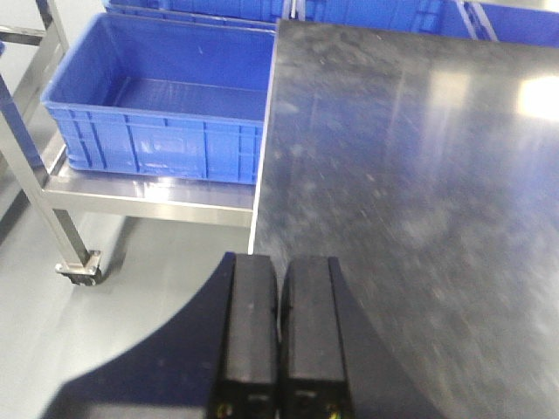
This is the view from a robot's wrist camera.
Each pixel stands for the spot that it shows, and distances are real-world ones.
The point at (208, 233) and the point at (176, 61) are 0.508m apart.
The distance from the camera to the point at (208, 233) comes out to 1.289m.
When the point at (131, 191) and the point at (112, 239) are compared by camera distance, the farther is the point at (112, 239).
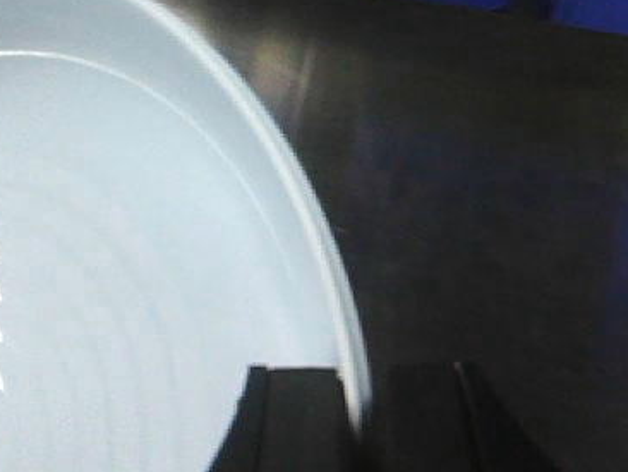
The point at (623, 462) and the point at (301, 100) are 0.220m apart.
The distance from the camera to the point at (301, 100) comes out to 0.423m.
When the point at (453, 205) and the point at (217, 363) are compared by camera distance, the farther is the point at (453, 205).
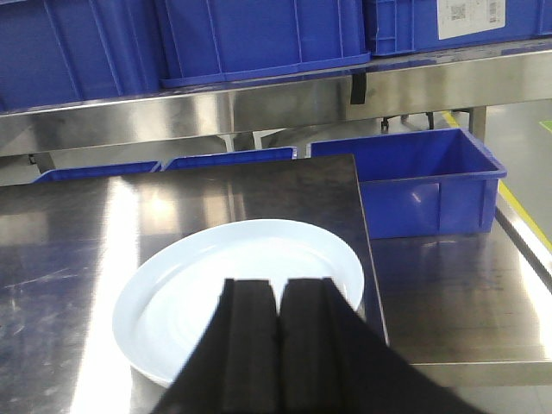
The point at (375, 112) and the point at (72, 83) are 0.383m apart.
The distance from the camera to the point at (72, 83) comes out to 0.540m.
When the point at (439, 215) and the point at (317, 159) are compared by camera distance, the farther is the point at (439, 215).
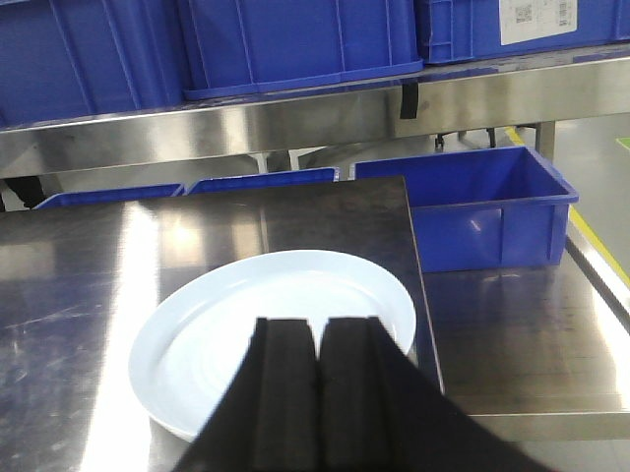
The point at (505, 28) and the point at (588, 185) are 1.741m apart.
The distance from the camera to the point at (588, 185) comes out to 2.087m.
When the point at (150, 323) and the point at (75, 128) are compared by camera distance, the farther is the point at (75, 128).
